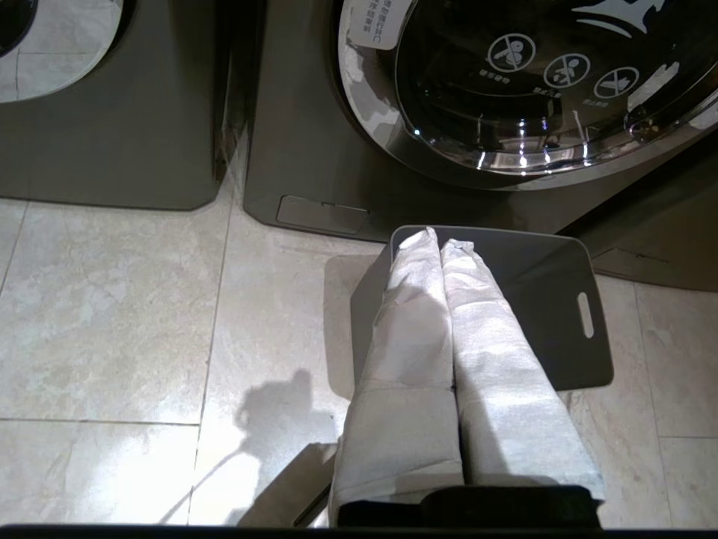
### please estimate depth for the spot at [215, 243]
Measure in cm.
97.7cm

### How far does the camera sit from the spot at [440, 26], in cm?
52.4cm

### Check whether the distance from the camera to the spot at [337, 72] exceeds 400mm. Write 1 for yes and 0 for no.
1

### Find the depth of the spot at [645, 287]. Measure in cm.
124.1cm

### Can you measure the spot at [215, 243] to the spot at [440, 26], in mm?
622mm

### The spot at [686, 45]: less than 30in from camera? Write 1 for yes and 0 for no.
1

